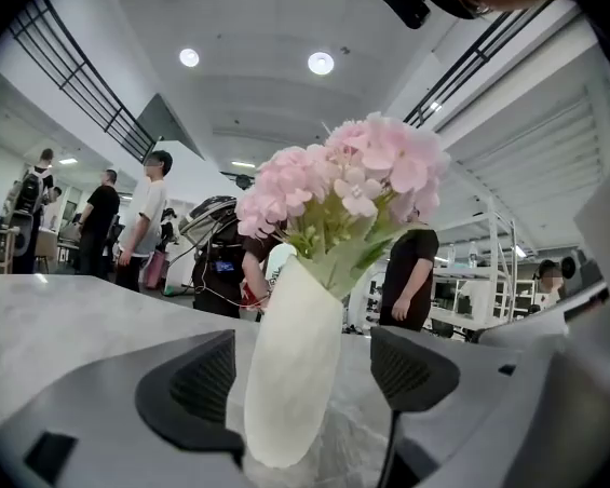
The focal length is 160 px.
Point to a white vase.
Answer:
(292, 374)

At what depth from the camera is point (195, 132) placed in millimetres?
4744

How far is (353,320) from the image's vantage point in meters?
2.501

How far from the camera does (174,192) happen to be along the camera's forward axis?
9.896ft

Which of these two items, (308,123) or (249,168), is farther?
(249,168)

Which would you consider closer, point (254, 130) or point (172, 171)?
point (172, 171)

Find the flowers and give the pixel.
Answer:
(341,190)

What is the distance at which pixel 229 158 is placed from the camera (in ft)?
23.690

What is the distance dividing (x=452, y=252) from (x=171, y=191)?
4.901m

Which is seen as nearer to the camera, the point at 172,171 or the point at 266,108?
the point at 172,171

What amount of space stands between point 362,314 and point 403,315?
1908mm

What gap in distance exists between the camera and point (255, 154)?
697.0cm

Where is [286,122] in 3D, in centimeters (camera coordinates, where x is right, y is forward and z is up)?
(-65.4, 513.5, 437.5)

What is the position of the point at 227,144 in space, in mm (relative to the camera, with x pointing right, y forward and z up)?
(-3423, 6278, 4472)

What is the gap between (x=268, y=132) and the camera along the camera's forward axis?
18.510ft

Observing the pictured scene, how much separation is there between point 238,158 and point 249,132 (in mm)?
1919

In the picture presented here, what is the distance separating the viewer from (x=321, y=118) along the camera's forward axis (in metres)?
4.749

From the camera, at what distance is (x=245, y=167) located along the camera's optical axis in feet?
24.940

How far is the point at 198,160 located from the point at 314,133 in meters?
4.180
